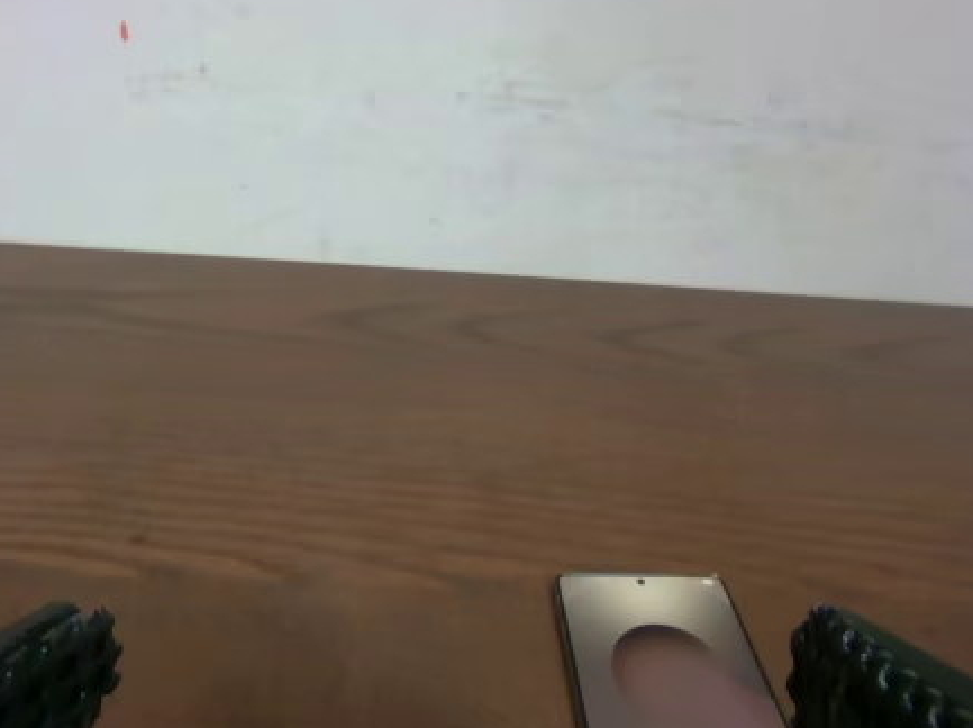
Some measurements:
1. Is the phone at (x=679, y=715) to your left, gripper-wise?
No
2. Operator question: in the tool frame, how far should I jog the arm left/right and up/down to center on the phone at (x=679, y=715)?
Right by 8.7 cm / down by 16.1 cm
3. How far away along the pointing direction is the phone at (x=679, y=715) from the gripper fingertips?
12.4 cm
